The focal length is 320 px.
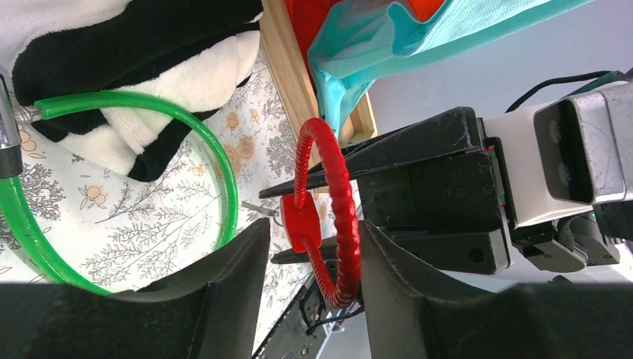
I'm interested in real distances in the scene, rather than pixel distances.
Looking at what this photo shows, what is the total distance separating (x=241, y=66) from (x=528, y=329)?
1.158 ft

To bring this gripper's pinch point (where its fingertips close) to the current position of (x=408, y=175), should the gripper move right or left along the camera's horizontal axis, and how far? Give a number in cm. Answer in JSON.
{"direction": "right", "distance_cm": 5.8}

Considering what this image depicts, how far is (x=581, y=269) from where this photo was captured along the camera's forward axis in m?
0.268

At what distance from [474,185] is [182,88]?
253mm

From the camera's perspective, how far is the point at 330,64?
0.453 m

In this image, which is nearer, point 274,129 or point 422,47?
point 422,47

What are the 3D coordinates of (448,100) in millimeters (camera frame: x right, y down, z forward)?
(276, -174, 677)

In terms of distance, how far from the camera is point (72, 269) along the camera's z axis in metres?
0.231

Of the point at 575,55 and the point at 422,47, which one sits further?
the point at 575,55

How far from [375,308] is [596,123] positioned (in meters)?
0.103

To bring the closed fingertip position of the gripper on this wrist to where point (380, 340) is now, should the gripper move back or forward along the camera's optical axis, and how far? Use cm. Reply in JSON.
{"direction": "back", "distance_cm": 5.6}

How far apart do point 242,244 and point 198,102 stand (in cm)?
24.2

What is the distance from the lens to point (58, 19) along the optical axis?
0.209 meters

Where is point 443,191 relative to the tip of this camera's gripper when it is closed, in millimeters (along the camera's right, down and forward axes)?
(73, -14, 33)

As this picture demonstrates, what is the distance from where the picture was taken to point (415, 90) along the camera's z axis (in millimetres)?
695

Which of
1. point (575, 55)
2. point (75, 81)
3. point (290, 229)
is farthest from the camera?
point (575, 55)

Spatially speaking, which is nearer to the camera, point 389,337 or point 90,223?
point 389,337

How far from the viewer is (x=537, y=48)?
583mm

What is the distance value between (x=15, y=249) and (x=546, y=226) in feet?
1.230

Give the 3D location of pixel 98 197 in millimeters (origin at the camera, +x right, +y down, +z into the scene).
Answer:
(-180, 12, 261)

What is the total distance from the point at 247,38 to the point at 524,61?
0.536 meters

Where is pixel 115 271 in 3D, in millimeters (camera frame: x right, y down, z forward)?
(-172, 75, 270)

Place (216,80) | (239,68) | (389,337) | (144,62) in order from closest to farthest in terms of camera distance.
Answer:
(389,337), (144,62), (216,80), (239,68)

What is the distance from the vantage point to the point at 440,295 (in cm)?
6.4

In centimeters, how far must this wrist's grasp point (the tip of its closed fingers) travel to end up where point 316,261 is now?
3.9

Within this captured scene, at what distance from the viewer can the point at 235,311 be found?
8.7 centimetres

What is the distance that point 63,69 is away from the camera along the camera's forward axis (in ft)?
0.682
